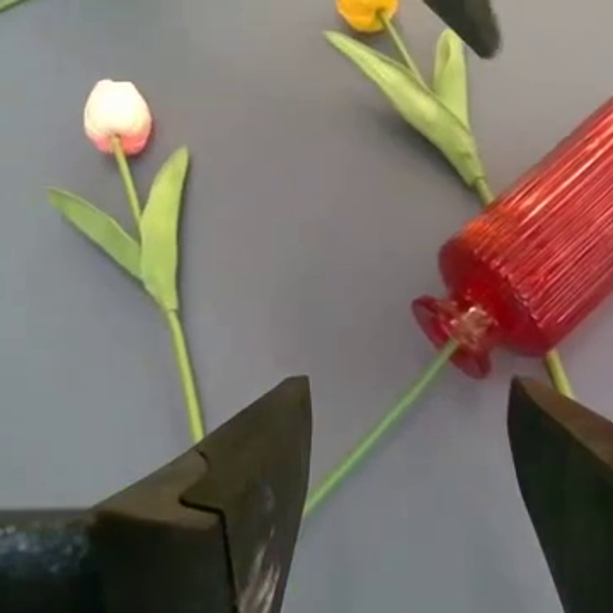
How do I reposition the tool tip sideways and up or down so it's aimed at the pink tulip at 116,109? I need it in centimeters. 14.1 cm to the left; 5.3 cm up
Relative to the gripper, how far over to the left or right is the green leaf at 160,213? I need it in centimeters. 10.8 cm to the left
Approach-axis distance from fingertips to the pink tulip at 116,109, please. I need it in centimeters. about 21.3 cm
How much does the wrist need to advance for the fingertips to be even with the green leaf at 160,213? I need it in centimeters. about 16.9 cm
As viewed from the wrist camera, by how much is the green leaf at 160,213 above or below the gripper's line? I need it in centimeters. 0.5 cm up
